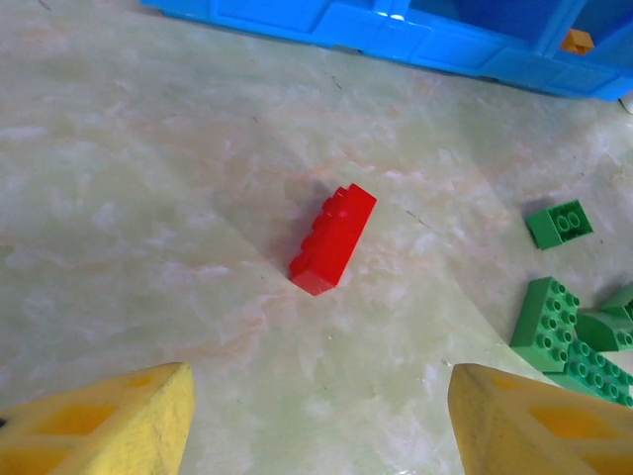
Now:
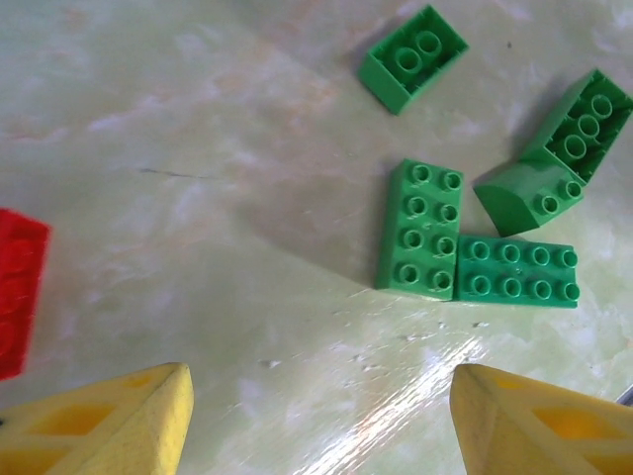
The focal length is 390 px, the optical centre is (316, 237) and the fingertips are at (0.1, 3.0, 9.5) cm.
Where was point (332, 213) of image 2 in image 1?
[496, 289]
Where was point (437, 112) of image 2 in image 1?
[560, 260]
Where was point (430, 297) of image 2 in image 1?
[552, 363]
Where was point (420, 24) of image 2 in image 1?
[571, 207]
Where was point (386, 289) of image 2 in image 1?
[523, 348]
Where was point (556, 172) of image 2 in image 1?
[629, 324]
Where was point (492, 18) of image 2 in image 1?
[595, 222]
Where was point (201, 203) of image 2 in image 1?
[431, 246]
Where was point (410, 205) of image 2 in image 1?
[553, 303]
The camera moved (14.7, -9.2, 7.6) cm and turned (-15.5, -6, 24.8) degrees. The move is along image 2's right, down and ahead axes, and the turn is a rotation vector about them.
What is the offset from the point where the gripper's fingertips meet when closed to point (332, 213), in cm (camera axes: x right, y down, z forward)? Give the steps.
In image 1: (496, 289)
Lens distortion: small
Corrected for the turn = (496, 289) rotated by (15.5, 6, -24.8) degrees = (536, 89)
Parallax in x = 536 − 332 = 204 px
Pixels from centre = 536 − 316 = 220 px
Depth = (focal length × move right − pixels from centre × move ahead) / parallax = (390 × 14.7 − 220 × 7.6) / 204 = (5733 − 1672) / 204 = 4061 / 204 = 19.9 cm
Right of the camera = (x − centre x) × depth / focal length = (332 − 316) × 19.9 / 390 = 0.8 cm
Down from the camera = (y − centre y) × depth / focal length = (213 − 237) × 19.9 / 390 = -1.2 cm
From the fingertips = (right, down, depth) − fingertips = (0.8, -1.2, 19.9) − (0.1, 3.0, 9.5) = (0.7, -4.2, 10.4) cm
Between the fingers? no
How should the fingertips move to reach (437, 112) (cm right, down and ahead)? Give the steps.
In image 1: (560, 260)
Lens distortion: small
Corrected for the turn = (560, 260) rotated by (15.5, 6, -24.8) degrees = (598, 23)
Parallax in x = 598 − 437 = 161 px
Pixels from centre = 598 − 316 = 282 px
Depth = (focal length × move right − pixels from centre × move ahead) / parallax = (390 × 14.7 − 282 × 7.6) / 161 = (5733 − 2143.2) / 161 = 3589.8 / 161 = 22.3 cm
Right of the camera = (x − centre x) × depth / focal length = (437 − 316) × 22.3 / 390 = 6.9 cm
Down from the camera = (y − centre y) × depth / focal length = (112 − 237) × 22.3 / 390 = -7.1 cm
From the fingertips = (right, down, depth) − fingertips = (6.9, -7.1, 22.3) − (0.1, 3.0, 9.5) = (6.8, -10.1, 12.8) cm
Between the fingers? no
